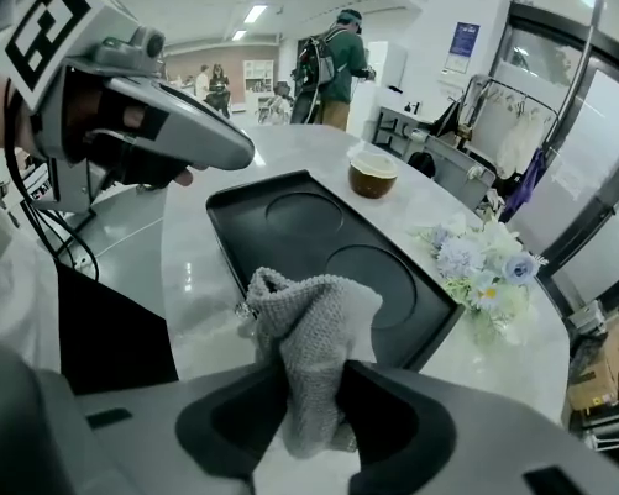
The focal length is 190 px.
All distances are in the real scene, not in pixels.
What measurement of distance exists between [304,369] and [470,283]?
0.228m

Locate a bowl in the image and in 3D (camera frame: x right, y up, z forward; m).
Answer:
(373, 174), at (0.117, 0.136, 0.326)

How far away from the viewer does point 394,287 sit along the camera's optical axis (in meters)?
0.149

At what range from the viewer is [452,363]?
0.159m

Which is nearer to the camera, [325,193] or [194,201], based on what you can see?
[325,193]

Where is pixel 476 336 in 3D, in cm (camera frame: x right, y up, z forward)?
(22.6, -11.5, 18.2)

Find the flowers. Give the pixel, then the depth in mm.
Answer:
(480, 273), 175 mm

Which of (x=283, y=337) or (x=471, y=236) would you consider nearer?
(x=283, y=337)

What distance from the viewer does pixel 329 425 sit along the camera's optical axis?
0.074m

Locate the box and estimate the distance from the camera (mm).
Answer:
[325, 246], 175 mm

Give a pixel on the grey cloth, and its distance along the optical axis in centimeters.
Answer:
[310, 312], 8.9 centimeters

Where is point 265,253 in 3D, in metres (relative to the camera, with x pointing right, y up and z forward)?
(-0.039, -0.005, 0.162)

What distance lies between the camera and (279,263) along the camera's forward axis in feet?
0.514

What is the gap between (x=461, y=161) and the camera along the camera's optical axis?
1.475m

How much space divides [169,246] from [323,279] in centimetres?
26.4

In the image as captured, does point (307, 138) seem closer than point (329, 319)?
No

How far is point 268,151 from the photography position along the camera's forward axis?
0.513 metres

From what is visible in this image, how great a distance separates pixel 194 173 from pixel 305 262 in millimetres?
414

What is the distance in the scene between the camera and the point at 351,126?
2388 millimetres

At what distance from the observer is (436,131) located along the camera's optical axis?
177.8 centimetres

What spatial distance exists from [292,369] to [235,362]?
0.108m
